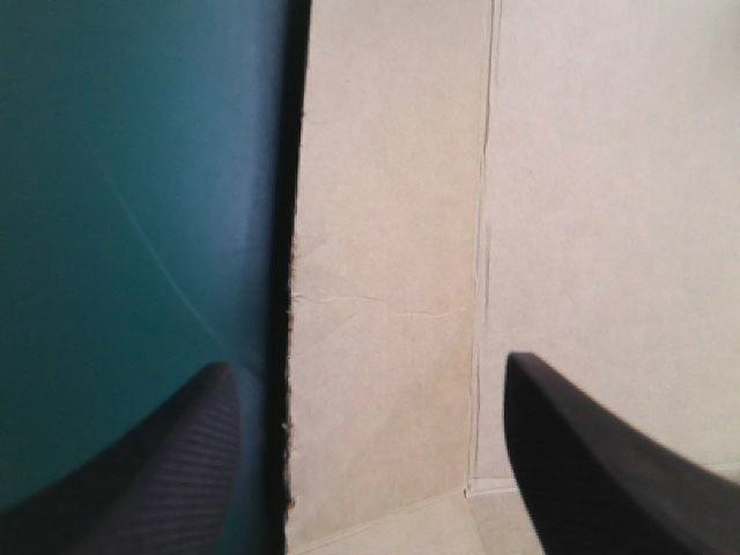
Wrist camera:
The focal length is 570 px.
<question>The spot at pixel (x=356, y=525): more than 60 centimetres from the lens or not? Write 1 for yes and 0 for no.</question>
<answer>0</answer>
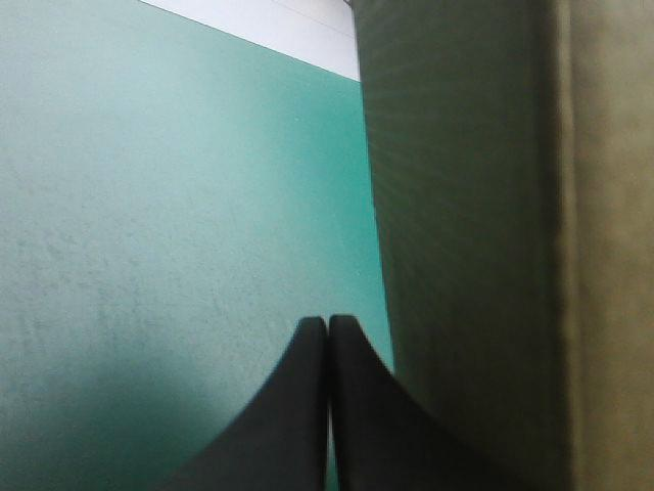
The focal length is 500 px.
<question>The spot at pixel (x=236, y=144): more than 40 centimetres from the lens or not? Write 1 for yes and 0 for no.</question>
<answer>1</answer>
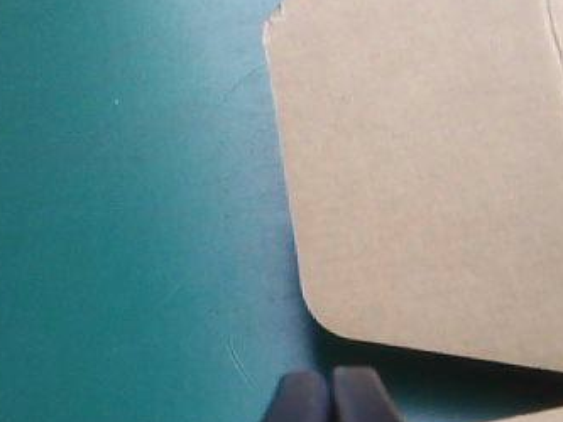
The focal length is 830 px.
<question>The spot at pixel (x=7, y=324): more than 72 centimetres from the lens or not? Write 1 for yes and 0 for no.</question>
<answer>0</answer>
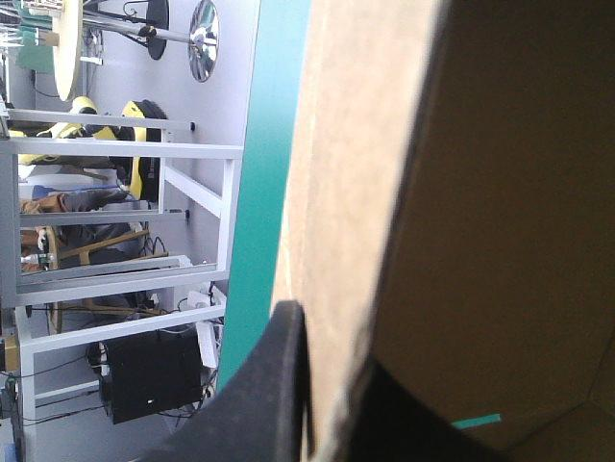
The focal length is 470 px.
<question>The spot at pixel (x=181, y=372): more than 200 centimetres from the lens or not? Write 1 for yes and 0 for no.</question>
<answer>1</answer>
